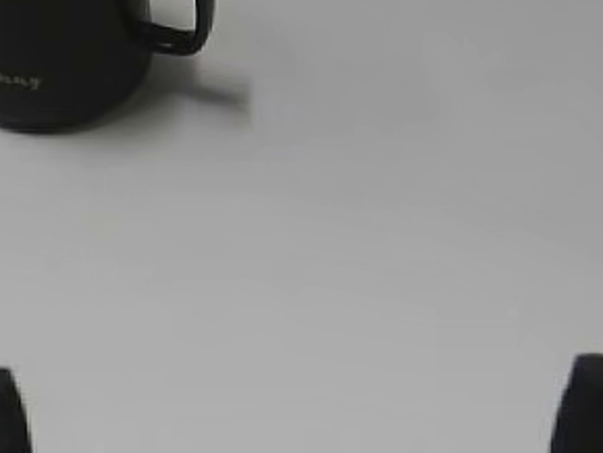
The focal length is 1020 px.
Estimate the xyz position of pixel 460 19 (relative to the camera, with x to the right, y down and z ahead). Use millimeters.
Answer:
(74, -96, 474)

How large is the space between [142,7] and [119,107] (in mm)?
43

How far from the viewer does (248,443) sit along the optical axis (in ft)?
1.102

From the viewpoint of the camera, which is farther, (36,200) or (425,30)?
(425,30)

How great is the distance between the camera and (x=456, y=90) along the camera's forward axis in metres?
0.444

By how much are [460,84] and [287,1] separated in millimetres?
91

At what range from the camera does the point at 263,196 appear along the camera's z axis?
1.317ft

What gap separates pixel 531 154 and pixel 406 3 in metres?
0.104

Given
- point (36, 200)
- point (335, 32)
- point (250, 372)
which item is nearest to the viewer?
point (250, 372)

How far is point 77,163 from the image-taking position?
406mm

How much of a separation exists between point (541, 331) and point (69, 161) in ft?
0.636

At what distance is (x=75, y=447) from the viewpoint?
33.2 centimetres

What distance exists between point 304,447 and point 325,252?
81 mm

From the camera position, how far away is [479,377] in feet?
1.171

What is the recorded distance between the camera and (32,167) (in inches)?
15.85

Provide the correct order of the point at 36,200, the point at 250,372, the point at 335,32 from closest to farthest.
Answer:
the point at 250,372 < the point at 36,200 < the point at 335,32

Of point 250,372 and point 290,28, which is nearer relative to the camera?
point 250,372

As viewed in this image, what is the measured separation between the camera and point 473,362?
0.360 metres

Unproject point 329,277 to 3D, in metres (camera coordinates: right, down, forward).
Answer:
(0.010, 0.019, 0.379)

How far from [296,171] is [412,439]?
12.3 centimetres

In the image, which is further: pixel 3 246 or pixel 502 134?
pixel 502 134

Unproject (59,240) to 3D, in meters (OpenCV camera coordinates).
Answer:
(-0.090, 0.005, 0.382)

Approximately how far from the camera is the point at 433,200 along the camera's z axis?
0.405 m
